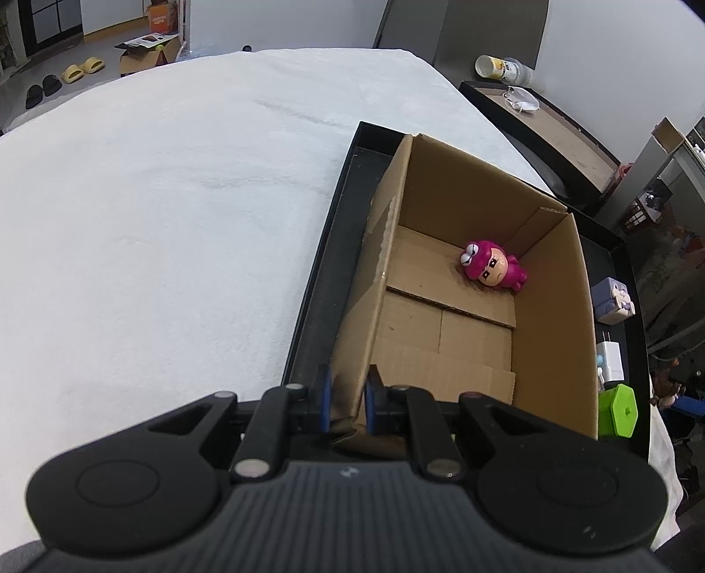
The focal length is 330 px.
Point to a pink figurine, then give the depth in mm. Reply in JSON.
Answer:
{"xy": [493, 266], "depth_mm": 240}

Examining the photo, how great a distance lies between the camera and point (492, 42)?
0.571 metres

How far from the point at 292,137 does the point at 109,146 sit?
0.217 meters

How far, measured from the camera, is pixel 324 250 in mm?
257

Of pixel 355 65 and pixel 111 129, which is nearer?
pixel 111 129

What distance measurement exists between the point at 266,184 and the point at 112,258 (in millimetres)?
153

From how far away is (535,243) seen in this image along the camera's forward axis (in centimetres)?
24.6

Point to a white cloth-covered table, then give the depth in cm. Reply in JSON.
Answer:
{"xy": [154, 220], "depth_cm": 24.1}

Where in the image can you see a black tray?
(321, 273)

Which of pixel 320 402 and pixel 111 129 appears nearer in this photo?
pixel 320 402

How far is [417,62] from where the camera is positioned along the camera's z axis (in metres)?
0.496

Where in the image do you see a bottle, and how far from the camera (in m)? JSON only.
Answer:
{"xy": [502, 68], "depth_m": 0.572}

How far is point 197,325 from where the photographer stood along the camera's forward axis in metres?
0.211

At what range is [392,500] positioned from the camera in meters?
0.050

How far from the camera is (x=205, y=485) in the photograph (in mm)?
51

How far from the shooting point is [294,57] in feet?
1.389

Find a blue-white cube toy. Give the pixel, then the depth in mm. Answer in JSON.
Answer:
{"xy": [612, 300], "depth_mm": 272}

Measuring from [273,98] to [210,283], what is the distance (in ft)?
0.887

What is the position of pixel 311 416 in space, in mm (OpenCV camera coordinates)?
(-11, 37, 93)

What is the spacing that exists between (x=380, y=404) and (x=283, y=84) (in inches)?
17.06

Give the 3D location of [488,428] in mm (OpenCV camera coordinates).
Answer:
(35, 34, 72)

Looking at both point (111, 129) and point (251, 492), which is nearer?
point (251, 492)

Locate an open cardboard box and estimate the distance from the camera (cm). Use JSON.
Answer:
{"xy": [550, 308], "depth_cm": 20.8}
